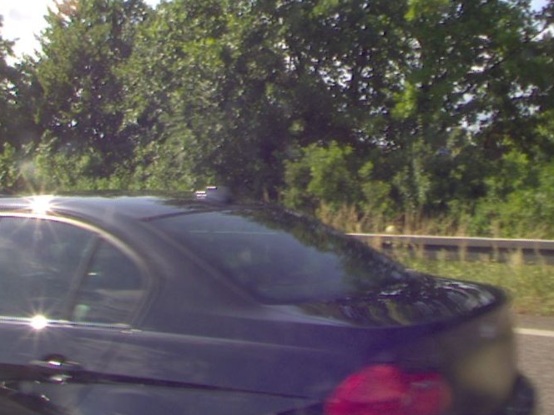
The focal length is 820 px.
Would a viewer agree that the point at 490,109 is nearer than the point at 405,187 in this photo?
No

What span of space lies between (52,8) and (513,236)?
1720 centimetres

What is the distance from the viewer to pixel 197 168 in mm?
16206

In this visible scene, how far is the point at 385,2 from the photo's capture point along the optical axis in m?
16.1

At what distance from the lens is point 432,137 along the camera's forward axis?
14807 millimetres

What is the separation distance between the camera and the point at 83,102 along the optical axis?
68.1 feet

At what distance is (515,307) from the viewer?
9.75 metres

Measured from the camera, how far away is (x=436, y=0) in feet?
44.8

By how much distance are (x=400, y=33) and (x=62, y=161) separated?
9.62 meters

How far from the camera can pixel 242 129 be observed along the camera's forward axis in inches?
647

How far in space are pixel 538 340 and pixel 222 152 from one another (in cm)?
646

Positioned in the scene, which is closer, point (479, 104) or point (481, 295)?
point (481, 295)

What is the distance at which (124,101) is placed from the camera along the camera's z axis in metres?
21.8

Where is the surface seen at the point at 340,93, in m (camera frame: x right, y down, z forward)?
(1.40, -2.48, 18.62)

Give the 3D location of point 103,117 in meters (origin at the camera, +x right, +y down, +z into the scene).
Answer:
(-4.77, -2.39, 22.15)

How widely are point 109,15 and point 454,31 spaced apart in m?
11.2

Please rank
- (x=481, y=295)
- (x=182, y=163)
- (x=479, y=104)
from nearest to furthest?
(x=481, y=295), (x=182, y=163), (x=479, y=104)

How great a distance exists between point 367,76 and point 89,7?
8826 millimetres

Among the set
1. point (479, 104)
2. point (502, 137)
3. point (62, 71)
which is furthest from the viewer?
point (62, 71)

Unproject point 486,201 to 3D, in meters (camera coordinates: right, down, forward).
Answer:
(3.24, -0.11, 13.12)

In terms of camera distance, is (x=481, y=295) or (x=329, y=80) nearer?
(x=481, y=295)

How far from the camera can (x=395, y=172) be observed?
49.5 ft

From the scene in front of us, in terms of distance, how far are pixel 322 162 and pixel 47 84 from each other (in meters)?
10.2
